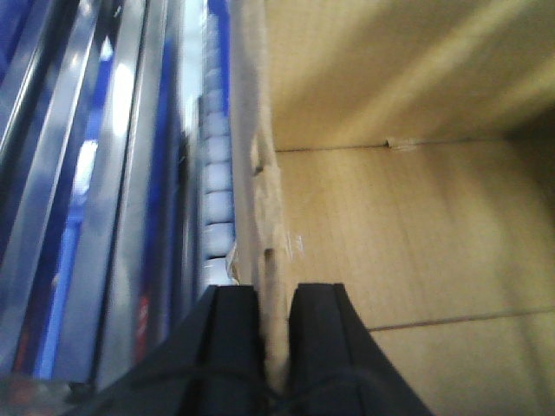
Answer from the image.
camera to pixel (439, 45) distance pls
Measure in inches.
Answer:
I'd estimate 10.6 in.
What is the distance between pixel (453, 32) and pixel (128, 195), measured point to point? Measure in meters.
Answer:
Close to 0.291 m.
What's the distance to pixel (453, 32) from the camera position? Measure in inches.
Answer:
Approximately 10.2 in.
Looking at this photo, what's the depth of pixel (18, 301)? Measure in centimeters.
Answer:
Around 33.7 cm.
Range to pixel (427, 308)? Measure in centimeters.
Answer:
I'd estimate 29.8 cm.
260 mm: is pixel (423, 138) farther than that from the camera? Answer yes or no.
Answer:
yes
